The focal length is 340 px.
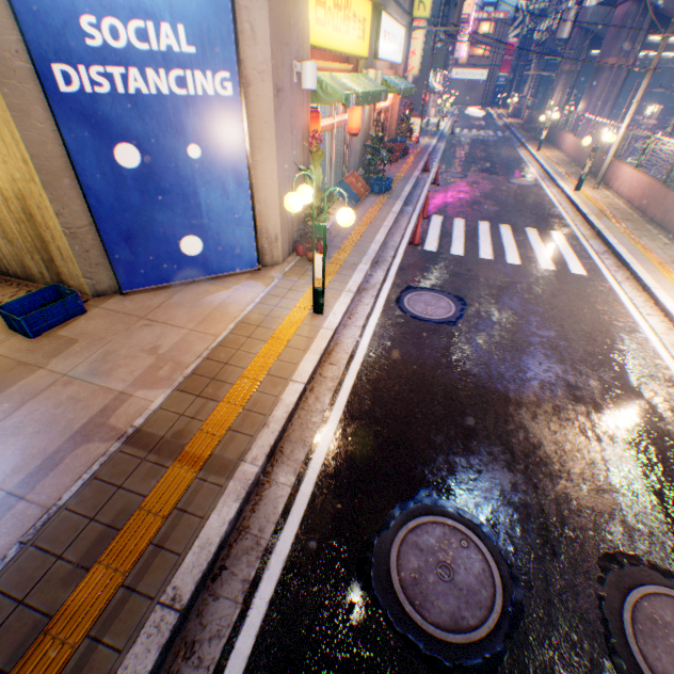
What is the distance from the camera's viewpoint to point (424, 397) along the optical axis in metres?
5.08

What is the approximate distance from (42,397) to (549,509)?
6.40m

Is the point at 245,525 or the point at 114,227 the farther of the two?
the point at 114,227

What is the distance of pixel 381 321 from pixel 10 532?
5.62m

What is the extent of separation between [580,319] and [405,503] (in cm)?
572

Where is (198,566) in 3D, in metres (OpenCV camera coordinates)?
(-1.24, 2.05, 3.04)

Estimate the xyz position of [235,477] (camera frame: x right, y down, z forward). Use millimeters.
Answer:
(-1117, 1532, 3720)

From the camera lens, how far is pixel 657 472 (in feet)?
14.0

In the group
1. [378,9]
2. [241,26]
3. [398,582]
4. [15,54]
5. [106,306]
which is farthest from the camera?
[378,9]

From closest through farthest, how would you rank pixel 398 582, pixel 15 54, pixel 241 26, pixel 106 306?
pixel 398 582
pixel 15 54
pixel 241 26
pixel 106 306

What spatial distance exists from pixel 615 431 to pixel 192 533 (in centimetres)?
547

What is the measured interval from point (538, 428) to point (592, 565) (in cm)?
168

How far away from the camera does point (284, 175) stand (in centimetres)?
701

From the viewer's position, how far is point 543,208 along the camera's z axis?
1318cm

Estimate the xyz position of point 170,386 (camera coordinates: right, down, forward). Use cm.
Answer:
(-232, 69, 472)

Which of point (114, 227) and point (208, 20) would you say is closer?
point (208, 20)

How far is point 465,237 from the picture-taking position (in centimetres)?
1037

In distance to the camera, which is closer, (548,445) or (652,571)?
(652,571)

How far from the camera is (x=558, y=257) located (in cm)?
946

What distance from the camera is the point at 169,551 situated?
3117 mm

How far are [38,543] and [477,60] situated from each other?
265 feet

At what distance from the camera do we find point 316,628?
290cm

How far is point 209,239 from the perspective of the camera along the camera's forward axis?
6.59 meters
